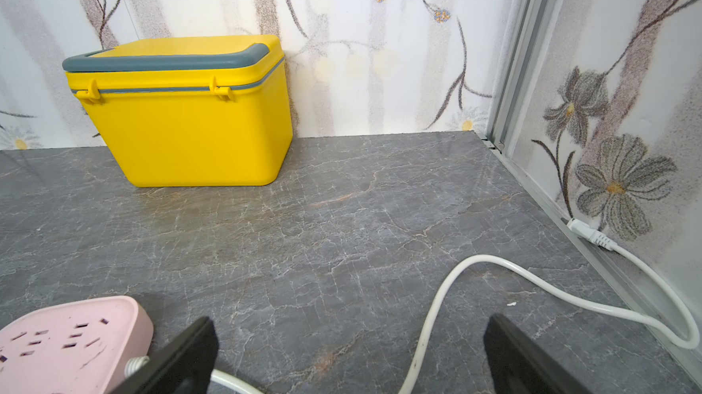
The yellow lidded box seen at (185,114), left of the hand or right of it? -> left
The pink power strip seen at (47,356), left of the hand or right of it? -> left
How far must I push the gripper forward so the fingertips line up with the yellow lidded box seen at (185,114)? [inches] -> 9.6 inches
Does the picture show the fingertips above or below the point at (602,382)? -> above
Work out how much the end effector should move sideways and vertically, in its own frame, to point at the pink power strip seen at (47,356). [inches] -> 7.8 inches to the left, then 3.4 inches down
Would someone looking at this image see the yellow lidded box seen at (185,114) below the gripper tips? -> no
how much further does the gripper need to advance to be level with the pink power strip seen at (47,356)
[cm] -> 4.6 centimeters
